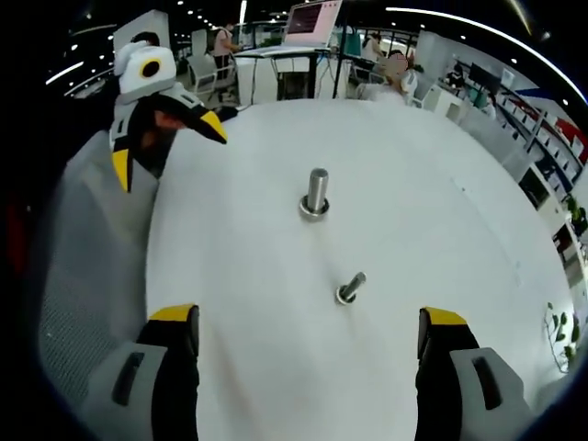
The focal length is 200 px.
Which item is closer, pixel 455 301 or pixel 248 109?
pixel 455 301

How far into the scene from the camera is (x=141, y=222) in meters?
0.223

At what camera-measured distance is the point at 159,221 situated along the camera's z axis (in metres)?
0.232

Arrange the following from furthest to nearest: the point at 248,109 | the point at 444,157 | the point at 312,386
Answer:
1. the point at 248,109
2. the point at 444,157
3. the point at 312,386

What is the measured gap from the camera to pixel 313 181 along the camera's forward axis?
198 millimetres

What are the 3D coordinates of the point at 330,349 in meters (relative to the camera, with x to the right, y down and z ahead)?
(0.028, 0.118, 0.155)

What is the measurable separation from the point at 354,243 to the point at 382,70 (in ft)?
8.685

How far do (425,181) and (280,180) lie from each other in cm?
27.3

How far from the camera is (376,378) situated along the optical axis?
0.440ft

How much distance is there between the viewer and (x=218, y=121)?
197mm

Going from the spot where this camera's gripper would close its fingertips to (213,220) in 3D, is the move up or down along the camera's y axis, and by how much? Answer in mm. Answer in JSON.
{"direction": "up", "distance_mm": 66}

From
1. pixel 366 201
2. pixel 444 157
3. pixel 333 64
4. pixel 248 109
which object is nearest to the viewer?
pixel 366 201

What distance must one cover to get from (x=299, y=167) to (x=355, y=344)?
261 mm

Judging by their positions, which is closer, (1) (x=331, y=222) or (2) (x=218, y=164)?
(1) (x=331, y=222)

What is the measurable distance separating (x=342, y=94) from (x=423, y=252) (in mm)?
2390

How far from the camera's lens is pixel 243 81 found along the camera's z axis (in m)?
1.645

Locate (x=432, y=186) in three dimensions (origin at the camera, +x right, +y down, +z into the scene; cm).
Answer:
(25.2, -7.1, 30.7)

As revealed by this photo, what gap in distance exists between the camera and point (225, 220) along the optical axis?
23.8 centimetres

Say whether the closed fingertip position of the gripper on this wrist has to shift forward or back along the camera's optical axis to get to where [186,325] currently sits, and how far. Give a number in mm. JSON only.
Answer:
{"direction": "back", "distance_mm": 52}

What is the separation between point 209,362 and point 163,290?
0.097 m

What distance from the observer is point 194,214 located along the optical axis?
241 millimetres

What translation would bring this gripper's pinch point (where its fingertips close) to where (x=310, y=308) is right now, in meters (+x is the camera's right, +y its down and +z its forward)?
(0.005, 0.021, 0.054)

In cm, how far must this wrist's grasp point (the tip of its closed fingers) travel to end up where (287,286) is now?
6.9

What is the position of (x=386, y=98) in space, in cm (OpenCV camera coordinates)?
(91.7, -134.1, 162.6)

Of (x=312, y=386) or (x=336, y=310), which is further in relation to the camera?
(x=336, y=310)

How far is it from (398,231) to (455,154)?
1.440 feet

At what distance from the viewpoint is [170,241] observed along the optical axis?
0.704ft
